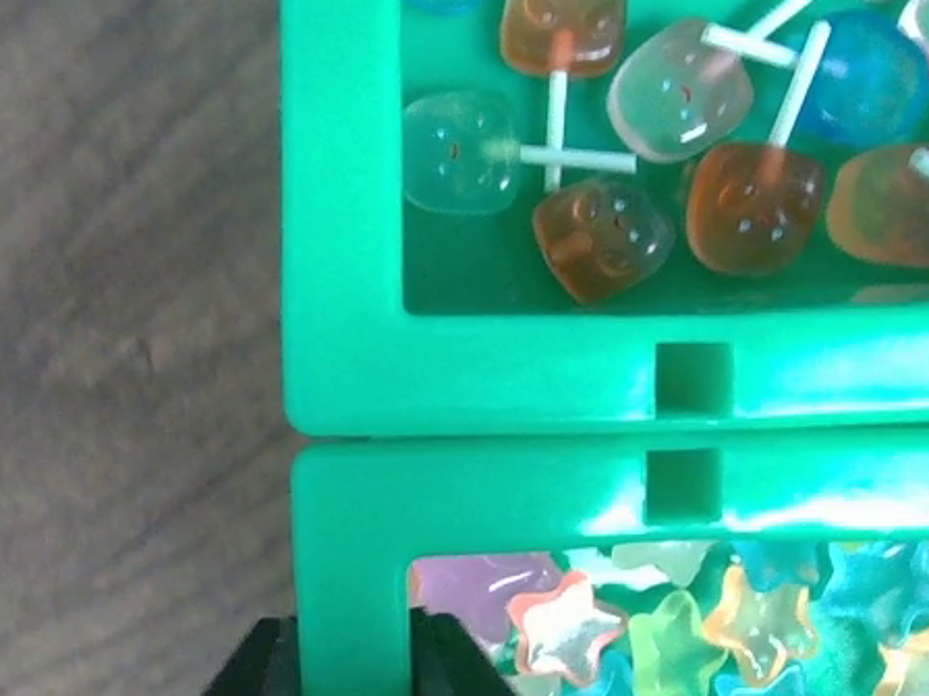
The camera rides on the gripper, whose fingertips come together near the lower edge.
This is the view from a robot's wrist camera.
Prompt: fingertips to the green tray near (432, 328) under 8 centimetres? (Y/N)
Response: Y.

